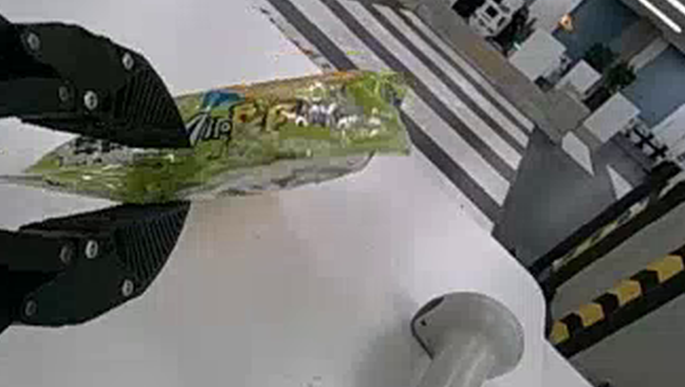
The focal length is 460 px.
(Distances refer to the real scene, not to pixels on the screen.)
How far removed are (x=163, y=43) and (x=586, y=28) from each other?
14715 mm

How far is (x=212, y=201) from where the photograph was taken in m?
0.335

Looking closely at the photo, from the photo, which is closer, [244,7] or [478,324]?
[478,324]

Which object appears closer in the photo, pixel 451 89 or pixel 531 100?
pixel 451 89

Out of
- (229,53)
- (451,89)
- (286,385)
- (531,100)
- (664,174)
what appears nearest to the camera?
(286,385)

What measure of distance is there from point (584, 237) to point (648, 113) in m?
12.950

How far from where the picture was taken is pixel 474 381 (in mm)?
287

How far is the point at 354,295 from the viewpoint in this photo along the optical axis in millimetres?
364

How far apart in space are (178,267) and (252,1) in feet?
9.300

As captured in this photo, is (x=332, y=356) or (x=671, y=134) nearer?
(x=332, y=356)

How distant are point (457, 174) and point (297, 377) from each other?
2.808 meters

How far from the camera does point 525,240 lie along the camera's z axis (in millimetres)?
2906

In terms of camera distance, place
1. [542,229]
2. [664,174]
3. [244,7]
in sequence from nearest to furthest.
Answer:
[244,7], [664,174], [542,229]

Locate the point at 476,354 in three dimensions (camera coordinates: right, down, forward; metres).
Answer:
(0.085, 0.102, 0.299)

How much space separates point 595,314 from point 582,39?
1296.5 cm

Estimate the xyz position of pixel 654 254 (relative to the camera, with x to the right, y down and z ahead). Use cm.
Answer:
(145.6, 28.5, 219.2)

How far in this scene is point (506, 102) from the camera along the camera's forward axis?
230.77 inches

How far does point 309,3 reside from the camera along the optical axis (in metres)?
3.530

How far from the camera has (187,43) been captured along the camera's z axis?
469 millimetres

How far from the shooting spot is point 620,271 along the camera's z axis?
2.277 meters

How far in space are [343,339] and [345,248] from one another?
9.0 centimetres

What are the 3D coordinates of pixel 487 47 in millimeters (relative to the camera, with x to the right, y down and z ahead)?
(2200, -2229, 6947)

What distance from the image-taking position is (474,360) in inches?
11.62
